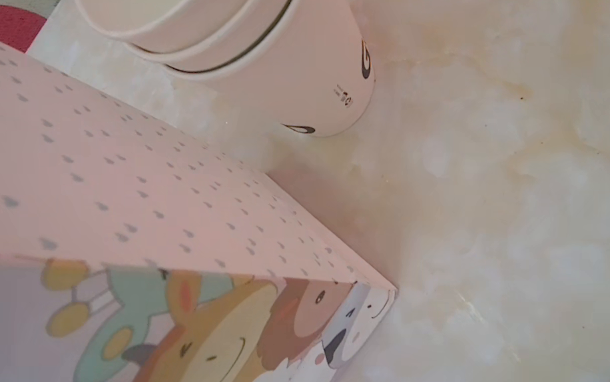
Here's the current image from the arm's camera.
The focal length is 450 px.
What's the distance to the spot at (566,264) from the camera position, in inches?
7.9

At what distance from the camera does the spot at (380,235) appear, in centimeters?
24.5

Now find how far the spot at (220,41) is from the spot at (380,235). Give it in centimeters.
13.4

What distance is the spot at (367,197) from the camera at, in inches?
10.0

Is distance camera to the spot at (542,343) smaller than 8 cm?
no

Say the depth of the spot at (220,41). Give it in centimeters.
15.6

